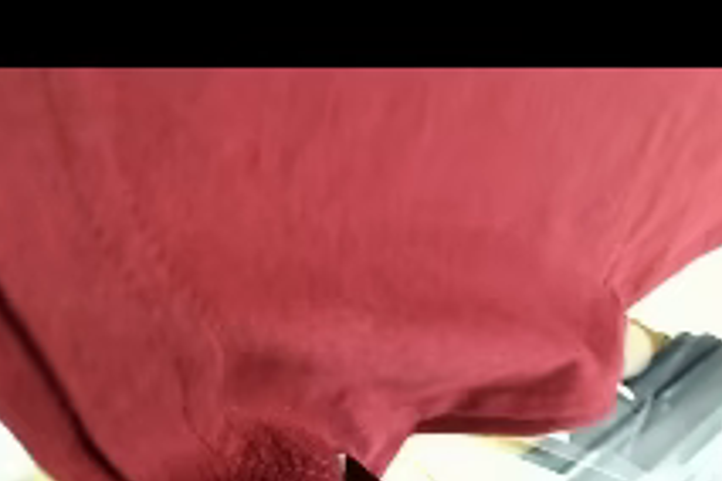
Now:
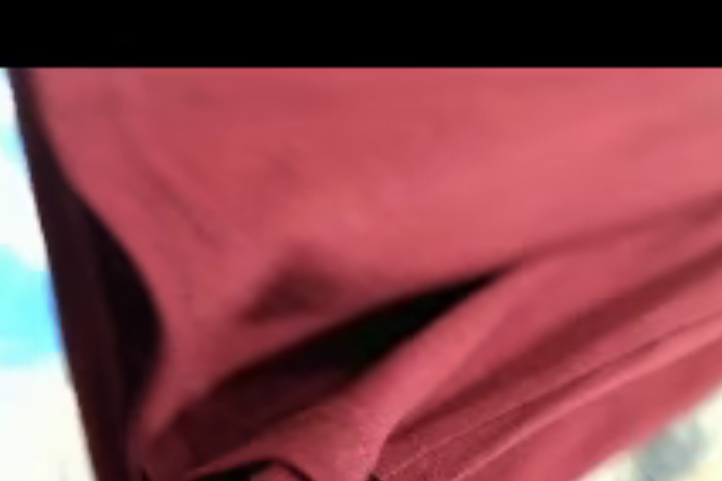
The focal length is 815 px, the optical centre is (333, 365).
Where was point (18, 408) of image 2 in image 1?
out of view
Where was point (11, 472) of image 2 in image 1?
out of view
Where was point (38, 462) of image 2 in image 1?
out of view
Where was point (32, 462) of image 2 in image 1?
out of view
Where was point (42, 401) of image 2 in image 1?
out of view
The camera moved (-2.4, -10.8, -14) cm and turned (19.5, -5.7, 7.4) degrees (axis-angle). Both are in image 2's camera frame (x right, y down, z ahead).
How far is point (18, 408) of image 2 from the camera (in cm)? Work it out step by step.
Same point in image 1: out of view, so can't triangulate
Estimated depth ≈ 20.3 cm
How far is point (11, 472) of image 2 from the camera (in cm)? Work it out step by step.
Same point in image 1: out of view, so can't triangulate
Estimated depth ≈ 20.5 cm
